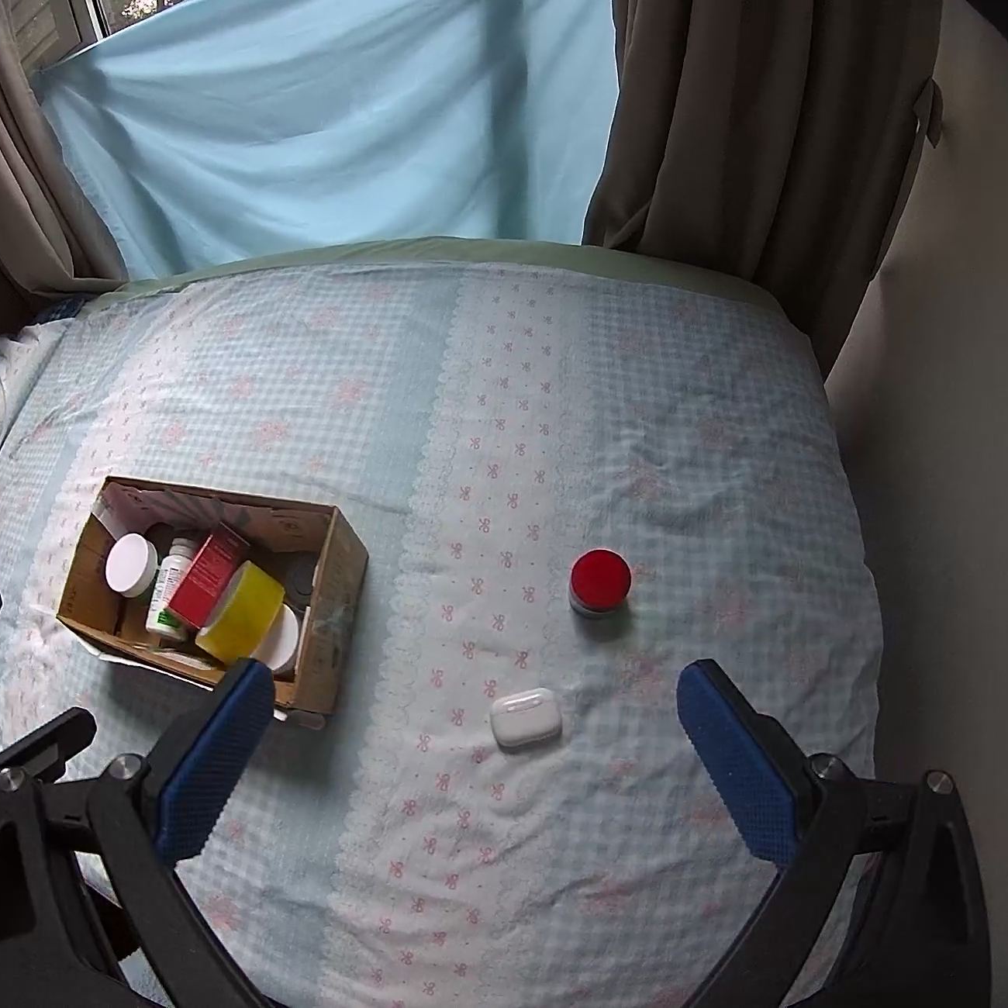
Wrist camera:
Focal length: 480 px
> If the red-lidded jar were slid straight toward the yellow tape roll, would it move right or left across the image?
left
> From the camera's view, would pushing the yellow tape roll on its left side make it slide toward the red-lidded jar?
yes
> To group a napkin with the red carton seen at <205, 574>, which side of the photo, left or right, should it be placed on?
left
